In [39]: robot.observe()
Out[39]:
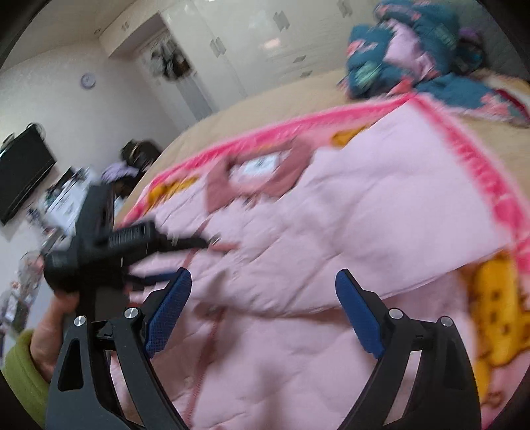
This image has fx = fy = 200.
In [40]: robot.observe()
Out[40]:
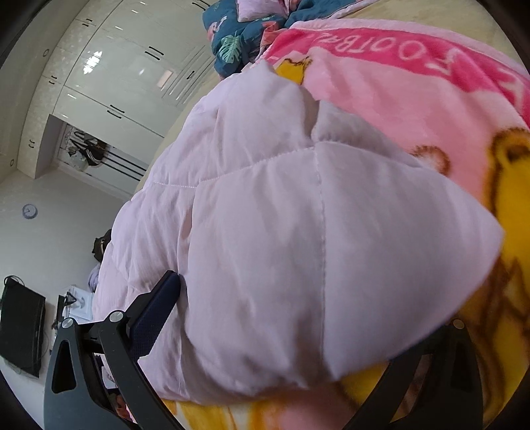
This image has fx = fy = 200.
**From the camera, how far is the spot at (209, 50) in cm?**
168.0 cm

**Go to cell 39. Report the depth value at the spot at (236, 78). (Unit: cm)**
201.5 cm

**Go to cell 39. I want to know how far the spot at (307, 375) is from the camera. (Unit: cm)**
13.7 cm

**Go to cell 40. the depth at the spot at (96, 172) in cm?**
238.7 cm

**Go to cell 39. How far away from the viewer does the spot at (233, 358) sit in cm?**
17.6 cm

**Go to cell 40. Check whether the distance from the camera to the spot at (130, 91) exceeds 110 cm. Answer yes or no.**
Yes

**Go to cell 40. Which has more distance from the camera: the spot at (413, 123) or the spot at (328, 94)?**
The spot at (328, 94)

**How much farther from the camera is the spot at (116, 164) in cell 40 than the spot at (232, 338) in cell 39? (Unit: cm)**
229.6 cm

